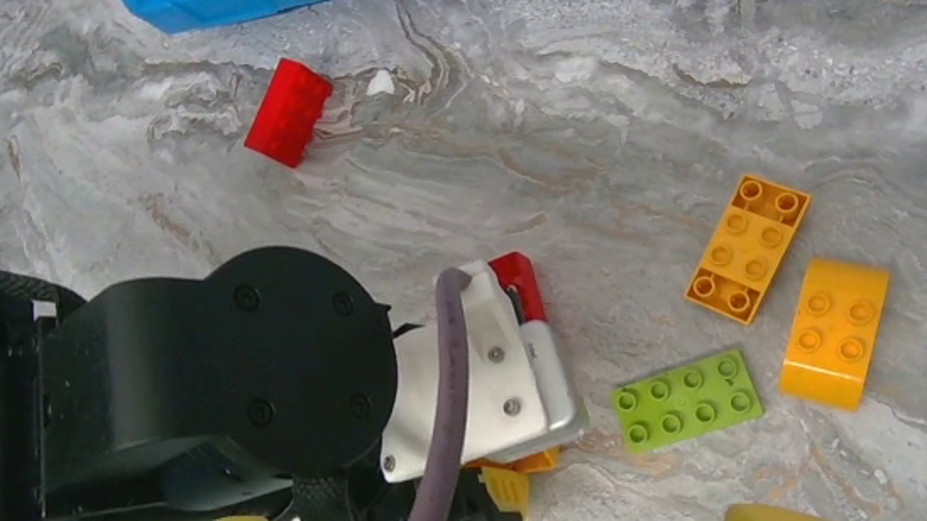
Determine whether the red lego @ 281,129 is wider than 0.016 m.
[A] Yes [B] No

A

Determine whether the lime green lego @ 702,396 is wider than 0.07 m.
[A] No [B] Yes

A

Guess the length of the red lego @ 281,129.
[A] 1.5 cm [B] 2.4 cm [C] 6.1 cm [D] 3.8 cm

C

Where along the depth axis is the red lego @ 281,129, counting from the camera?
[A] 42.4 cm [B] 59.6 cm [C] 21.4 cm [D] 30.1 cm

A

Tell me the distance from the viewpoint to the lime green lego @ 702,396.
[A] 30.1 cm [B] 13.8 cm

A

